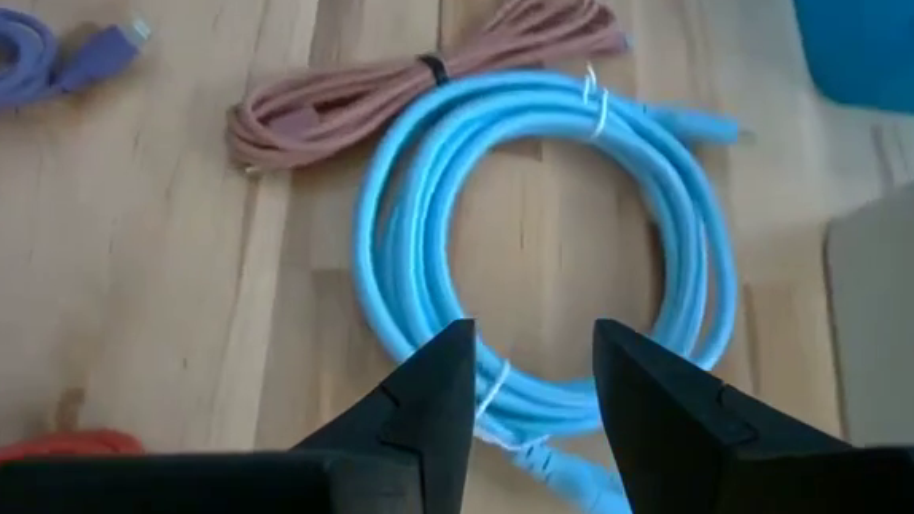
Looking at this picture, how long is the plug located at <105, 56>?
Approximately 3.0 centimeters.

